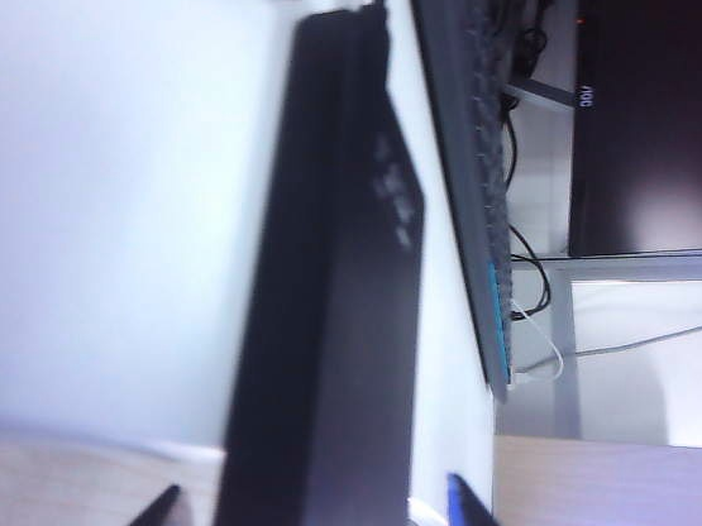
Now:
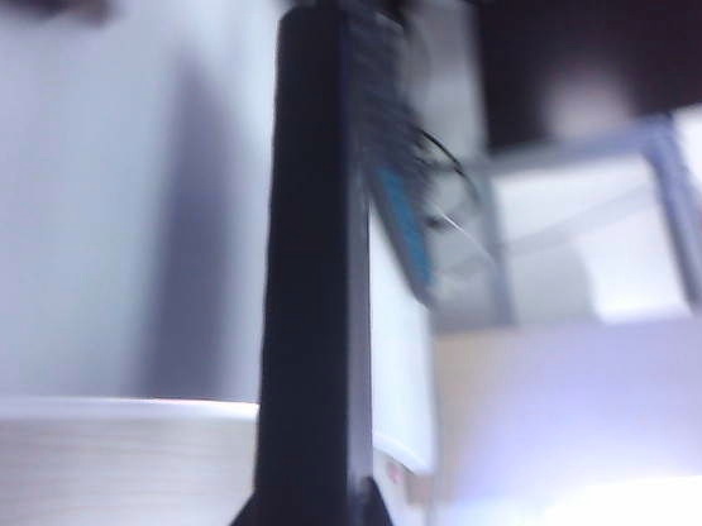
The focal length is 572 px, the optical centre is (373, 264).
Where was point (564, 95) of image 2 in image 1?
[652, 205]
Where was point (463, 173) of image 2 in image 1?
[539, 270]
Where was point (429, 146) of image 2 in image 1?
[508, 239]
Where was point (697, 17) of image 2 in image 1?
out of view
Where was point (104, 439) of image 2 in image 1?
hidden
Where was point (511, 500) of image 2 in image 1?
out of view
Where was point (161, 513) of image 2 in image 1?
out of view
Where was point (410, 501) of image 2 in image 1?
out of view
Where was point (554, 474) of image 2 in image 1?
out of view
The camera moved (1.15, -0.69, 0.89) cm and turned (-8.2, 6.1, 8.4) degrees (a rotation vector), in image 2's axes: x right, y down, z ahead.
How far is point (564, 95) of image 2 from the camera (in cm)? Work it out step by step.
Match in image 1: (652, 205)
Lens distortion: small
Without the rotation = (652, 205) rotated by (8.2, -6.1, -8.4) degrees = (570, 90)
Disparity in x = 570 - 564 = 6 px, too small to triangulate
Depth by eye ~ 59.9 cm
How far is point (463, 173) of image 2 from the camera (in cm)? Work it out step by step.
Match in image 1: (539, 270)
Lens distortion: small
Without the rotation = (539, 270) rotated by (8.2, -6.1, -8.4) degrees = (469, 169)
Disparity in x = 469 - 463 = 6 px, too small to triangulate
Depth by eye ~ 87.9 cm
